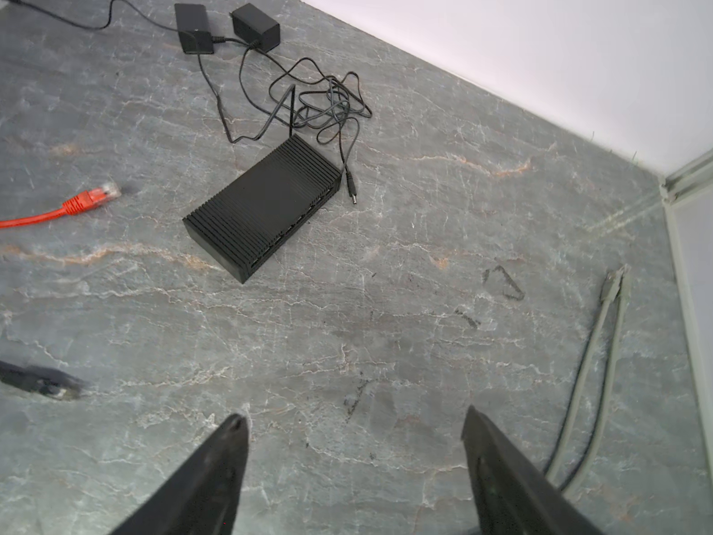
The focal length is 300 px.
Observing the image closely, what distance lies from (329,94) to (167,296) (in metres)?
0.288

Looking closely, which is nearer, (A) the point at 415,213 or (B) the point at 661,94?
(A) the point at 415,213

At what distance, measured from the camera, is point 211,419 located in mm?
231

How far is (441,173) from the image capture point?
14.75 inches

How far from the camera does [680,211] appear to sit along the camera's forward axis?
19.51 inches

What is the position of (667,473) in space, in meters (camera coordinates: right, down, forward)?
(0.295, 0.183, 0.294)

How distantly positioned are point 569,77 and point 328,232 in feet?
1.411

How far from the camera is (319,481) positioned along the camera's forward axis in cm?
23.2

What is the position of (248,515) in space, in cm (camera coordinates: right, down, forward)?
(-7.5, 16.1, 21.5)

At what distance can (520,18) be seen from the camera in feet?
1.316

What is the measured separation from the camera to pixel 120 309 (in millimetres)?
245

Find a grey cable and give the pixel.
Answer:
[585,370]

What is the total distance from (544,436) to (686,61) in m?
0.480

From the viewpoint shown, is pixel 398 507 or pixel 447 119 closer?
pixel 398 507

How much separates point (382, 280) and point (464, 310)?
8.9 cm

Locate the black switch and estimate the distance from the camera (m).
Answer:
[261,209], 0.274 m

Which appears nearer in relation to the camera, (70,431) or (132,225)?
(70,431)

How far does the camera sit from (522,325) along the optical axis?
12.57 inches

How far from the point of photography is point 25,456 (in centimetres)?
20.2
